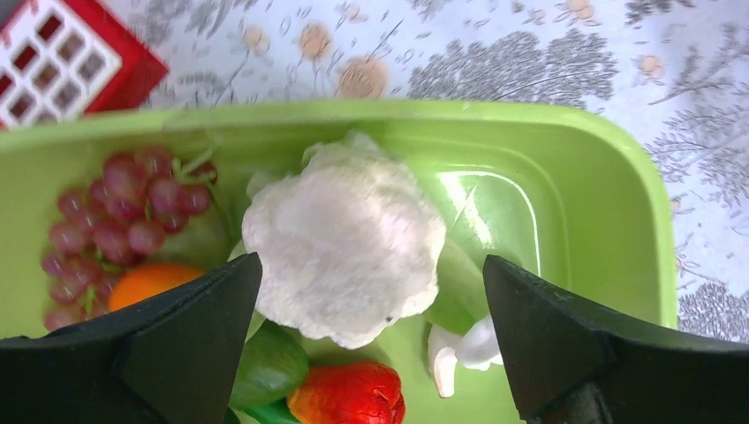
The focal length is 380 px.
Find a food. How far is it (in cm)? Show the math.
Pixel: (350, 393)
Opposite edges: (293, 392), (400, 392)
Apparent size = 400 - 293 = 107 px
Real size: about 6.8 cm
Distance from the camera = focal length * real size / apparent size = 380 * 6.8 / 107 = 24.1 cm
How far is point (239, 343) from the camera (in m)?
0.13
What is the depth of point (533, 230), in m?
0.25
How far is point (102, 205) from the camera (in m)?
0.20
